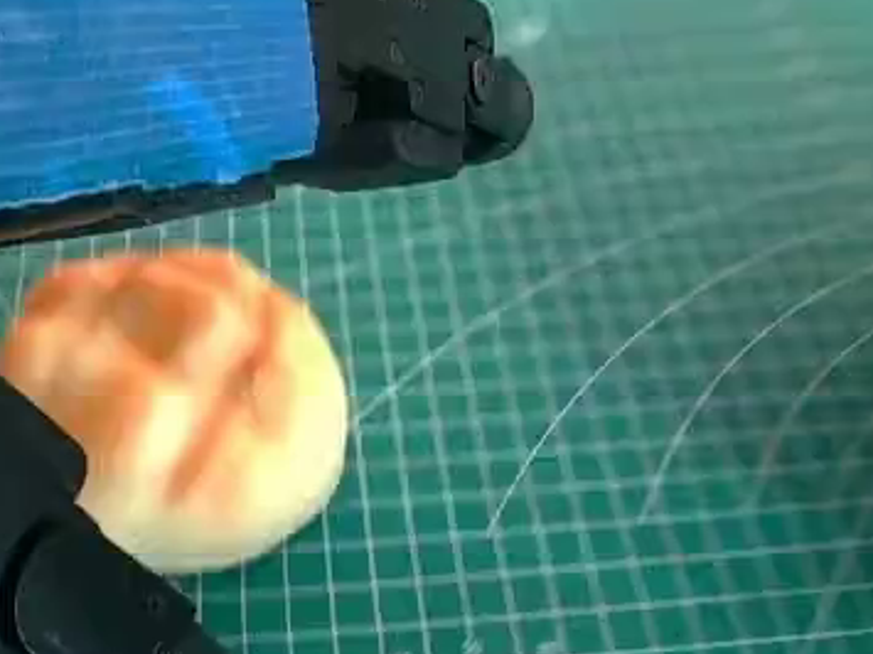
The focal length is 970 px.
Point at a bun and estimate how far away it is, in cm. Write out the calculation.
Position in the image: (178, 401)
Endpoints: (104, 256), (278, 541)
Apparent span = sqrt((278 - 104)**2 + (541 - 256)**2) = 334 px
Real span ~ 7.3 cm
Distance from the camera = focal length * real span / apparent span = 970 * 7.3 / 334 = 21.2 cm
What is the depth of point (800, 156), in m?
0.294
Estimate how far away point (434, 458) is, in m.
0.241
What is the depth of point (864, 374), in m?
0.250
